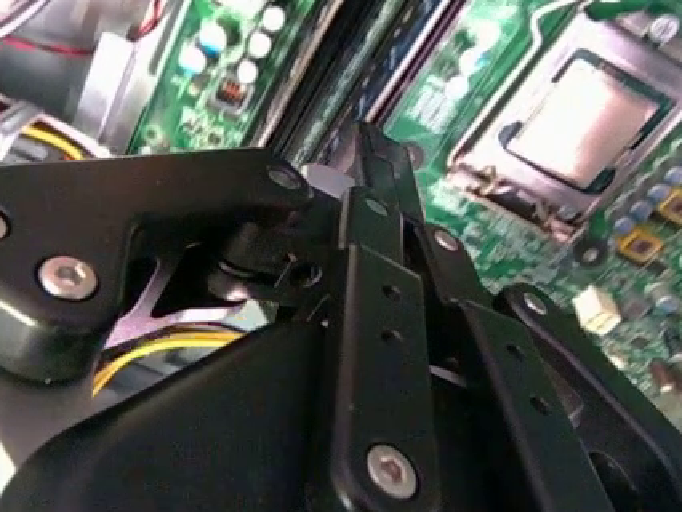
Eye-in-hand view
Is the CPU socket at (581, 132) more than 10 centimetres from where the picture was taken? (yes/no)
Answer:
yes
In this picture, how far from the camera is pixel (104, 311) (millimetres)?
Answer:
74 millimetres
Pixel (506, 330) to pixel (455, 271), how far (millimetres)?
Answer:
25 millimetres
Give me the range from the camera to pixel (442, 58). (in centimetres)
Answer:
18.2 centimetres
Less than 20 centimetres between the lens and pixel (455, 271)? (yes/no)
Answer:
yes
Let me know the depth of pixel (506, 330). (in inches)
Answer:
4.0 inches
